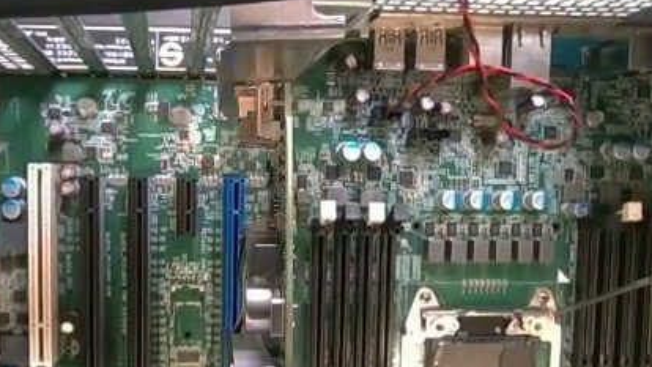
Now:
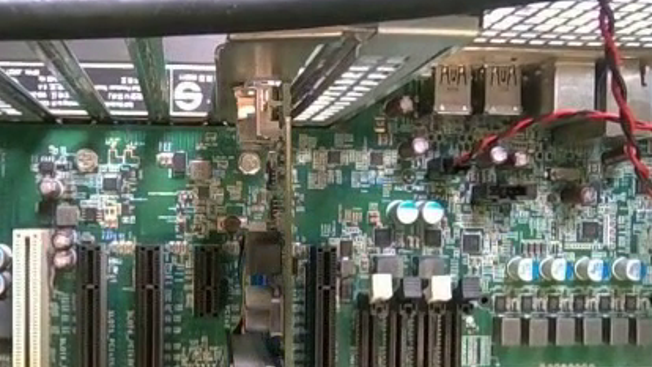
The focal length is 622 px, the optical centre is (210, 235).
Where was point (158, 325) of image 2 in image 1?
[146, 243]
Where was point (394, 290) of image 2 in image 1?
[339, 214]
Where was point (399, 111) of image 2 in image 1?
[346, 67]
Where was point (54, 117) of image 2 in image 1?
[60, 71]
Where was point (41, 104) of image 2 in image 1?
[50, 60]
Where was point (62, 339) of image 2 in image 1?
[67, 255]
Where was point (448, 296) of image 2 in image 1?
[382, 219]
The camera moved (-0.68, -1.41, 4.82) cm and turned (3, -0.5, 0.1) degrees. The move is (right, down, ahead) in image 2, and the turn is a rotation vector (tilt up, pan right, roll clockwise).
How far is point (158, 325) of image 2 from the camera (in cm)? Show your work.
Same point in image 1: (146, 243)
Lens distortion: small
With the camera's turn undone = (146, 243) rotated by (-3, 0.5, -0.1) degrees = (151, 276)
Parallax in y = 276 - 325 = -49 px
Pixels from centre = 276 - 235 = 41 px
Depth = (focal length * move down - pixels from centre * move ahead) / parallax = (622 * (-1.41) - 41 * 4.82) / (-49) = (-877.02 - 197.62) / (-49) = -1074.64 / (-49) = 21.9 cm
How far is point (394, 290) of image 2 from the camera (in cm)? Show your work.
Same point in image 1: (339, 214)
Lens distortion: small
With the camera's turn undone = (339, 214) rotated by (-3, 0.5, -0.1) degrees = (345, 246)
Parallax in x = 345 - 394 = -49 px
Pixels from centre = 345 - 210 = 135 px
Depth = (focal length * move right - pixels from centre * move ahead) / parallax = (622 * (-0.68) - 135 * 4.82) / (-49) = (-422.96 - 650.7) / (-49) = -1073.66 / (-49) = 21.9 cm
